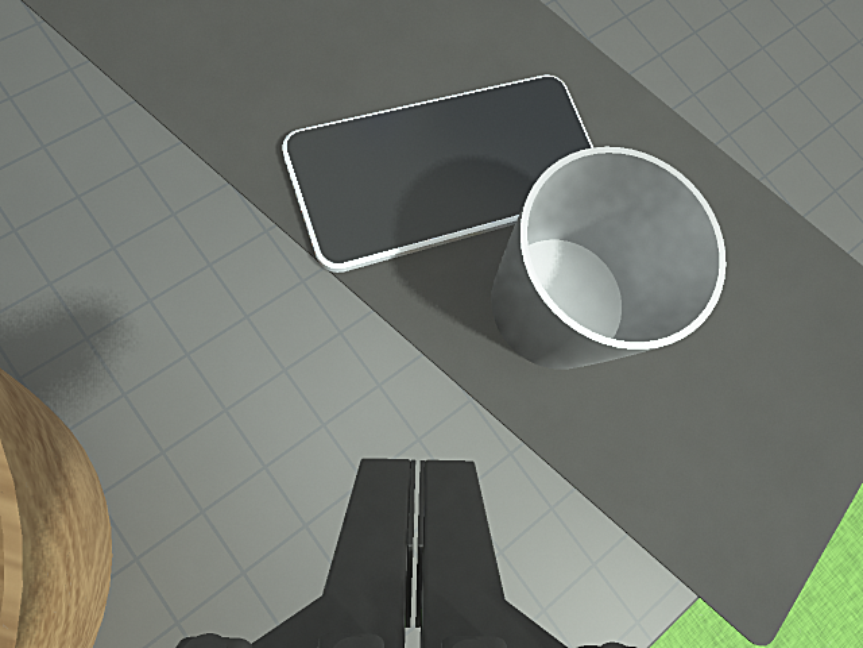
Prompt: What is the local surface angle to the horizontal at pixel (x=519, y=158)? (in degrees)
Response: 0

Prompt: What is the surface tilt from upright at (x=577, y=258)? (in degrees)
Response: 90

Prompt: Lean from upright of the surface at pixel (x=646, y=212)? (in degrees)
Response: 6

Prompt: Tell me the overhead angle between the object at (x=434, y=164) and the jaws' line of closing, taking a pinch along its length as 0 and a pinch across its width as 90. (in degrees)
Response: 21

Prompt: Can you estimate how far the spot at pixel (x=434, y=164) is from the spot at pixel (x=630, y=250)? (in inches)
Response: 4

